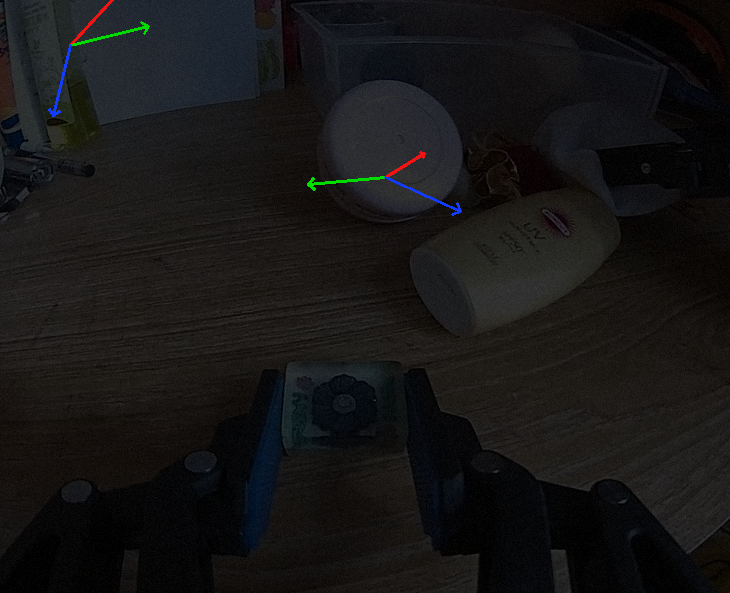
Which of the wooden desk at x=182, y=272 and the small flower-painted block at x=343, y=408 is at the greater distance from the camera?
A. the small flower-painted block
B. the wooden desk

B.

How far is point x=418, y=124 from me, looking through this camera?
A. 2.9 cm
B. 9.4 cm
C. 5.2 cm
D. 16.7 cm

D.

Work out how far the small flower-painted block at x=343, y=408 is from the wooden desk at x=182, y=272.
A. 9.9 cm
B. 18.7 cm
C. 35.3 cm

A.

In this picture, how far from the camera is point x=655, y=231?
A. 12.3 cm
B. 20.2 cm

B.

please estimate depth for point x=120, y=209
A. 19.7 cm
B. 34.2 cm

A.

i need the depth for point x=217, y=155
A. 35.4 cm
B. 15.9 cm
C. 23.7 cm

C.

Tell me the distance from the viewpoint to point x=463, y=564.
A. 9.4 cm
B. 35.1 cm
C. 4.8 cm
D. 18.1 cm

A.

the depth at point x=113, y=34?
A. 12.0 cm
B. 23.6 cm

B.

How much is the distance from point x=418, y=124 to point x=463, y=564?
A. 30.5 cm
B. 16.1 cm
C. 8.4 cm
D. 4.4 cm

B.

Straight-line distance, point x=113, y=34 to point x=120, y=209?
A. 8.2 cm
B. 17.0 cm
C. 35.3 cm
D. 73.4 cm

B.

